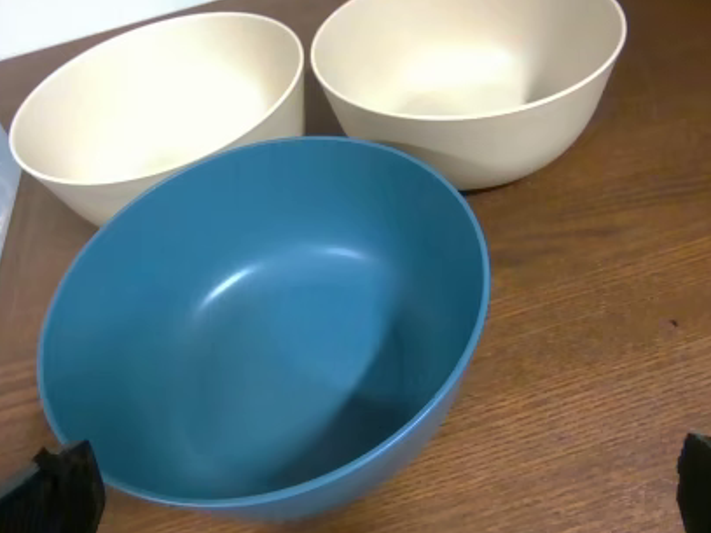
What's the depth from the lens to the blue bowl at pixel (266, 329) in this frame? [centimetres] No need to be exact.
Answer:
28 centimeters
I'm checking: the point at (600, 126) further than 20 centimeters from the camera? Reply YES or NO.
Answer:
YES
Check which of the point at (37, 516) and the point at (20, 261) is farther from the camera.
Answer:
the point at (20, 261)
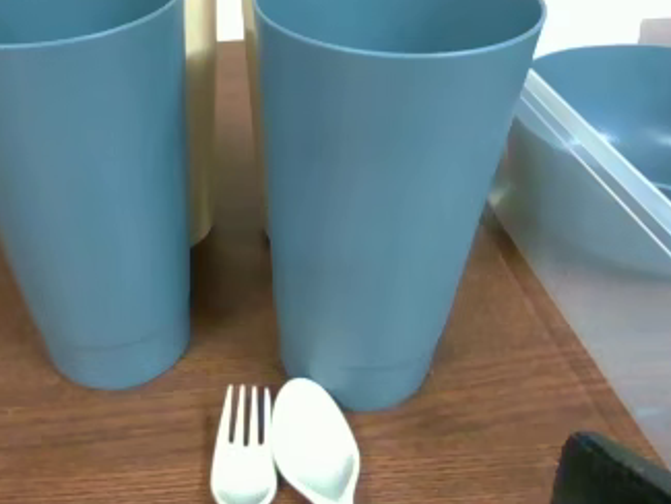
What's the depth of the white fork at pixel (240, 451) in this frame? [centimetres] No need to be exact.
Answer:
27 centimeters
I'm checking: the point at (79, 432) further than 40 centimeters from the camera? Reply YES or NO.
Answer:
NO
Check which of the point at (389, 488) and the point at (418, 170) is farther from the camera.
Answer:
the point at (389, 488)
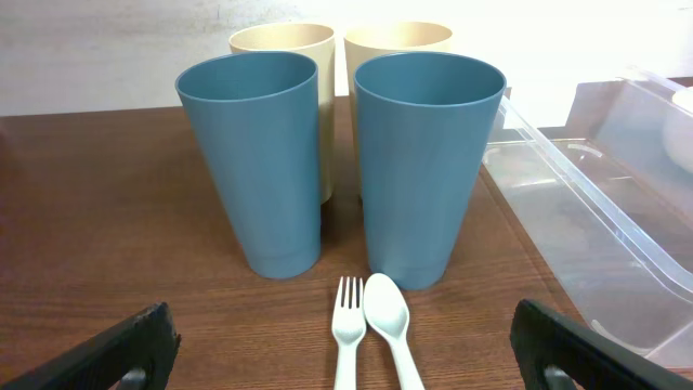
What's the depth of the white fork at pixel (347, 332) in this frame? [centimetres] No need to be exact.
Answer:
26 centimeters
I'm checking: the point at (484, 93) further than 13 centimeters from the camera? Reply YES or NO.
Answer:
YES
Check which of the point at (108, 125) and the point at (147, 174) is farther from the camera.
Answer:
the point at (108, 125)
